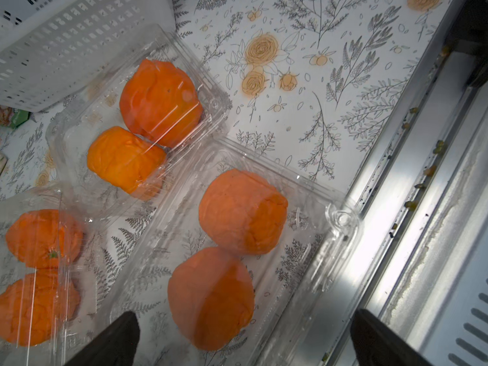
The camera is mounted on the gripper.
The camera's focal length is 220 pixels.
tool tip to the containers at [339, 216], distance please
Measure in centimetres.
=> About 13.0cm straight-line.
